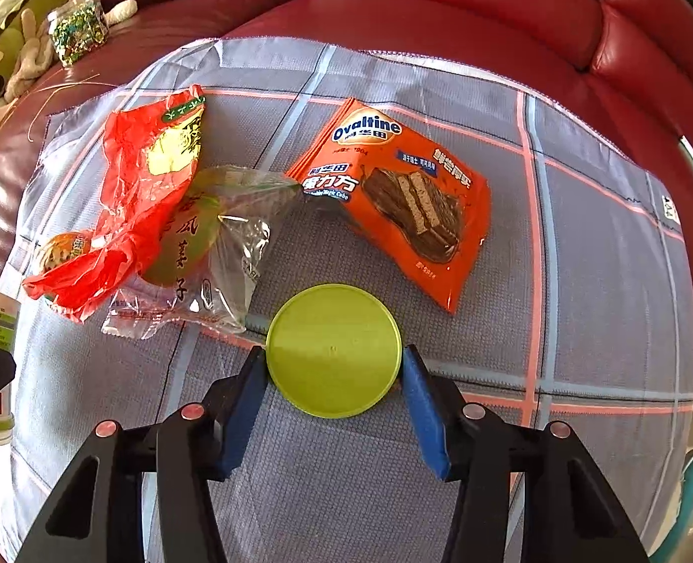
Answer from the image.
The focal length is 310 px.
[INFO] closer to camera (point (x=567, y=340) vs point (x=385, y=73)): point (x=567, y=340)
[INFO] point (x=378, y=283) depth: 14.0 cm
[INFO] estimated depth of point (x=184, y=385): 12.0 cm
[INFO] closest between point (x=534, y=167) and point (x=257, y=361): point (x=257, y=361)
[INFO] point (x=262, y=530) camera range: 9.8 cm
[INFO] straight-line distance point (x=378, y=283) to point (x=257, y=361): 6.5 cm
